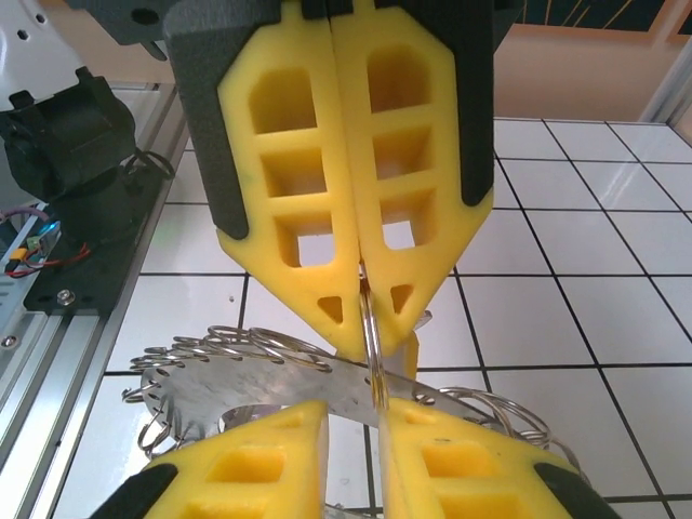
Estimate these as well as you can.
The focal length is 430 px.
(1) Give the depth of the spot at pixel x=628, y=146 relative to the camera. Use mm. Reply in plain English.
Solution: The image puts the spot at pixel x=628, y=146 at a depth of 597 millimetres.
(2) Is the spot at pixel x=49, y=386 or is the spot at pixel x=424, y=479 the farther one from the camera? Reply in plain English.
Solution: Out of the spot at pixel x=49, y=386 and the spot at pixel x=424, y=479, the one further from the camera is the spot at pixel x=49, y=386.
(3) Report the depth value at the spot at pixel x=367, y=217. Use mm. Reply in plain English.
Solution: The spot at pixel x=367, y=217 appears at a camera distance of 79 millimetres.
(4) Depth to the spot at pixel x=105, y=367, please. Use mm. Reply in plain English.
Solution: From the lens, the spot at pixel x=105, y=367 is about 328 millimetres away.
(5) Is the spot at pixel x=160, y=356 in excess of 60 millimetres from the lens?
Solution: yes
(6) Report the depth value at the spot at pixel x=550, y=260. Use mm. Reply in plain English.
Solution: The spot at pixel x=550, y=260 sits 436 millimetres from the camera.
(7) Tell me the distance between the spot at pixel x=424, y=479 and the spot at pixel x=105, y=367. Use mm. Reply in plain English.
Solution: The real-world distance between the spot at pixel x=424, y=479 and the spot at pixel x=105, y=367 is approximately 336 millimetres.
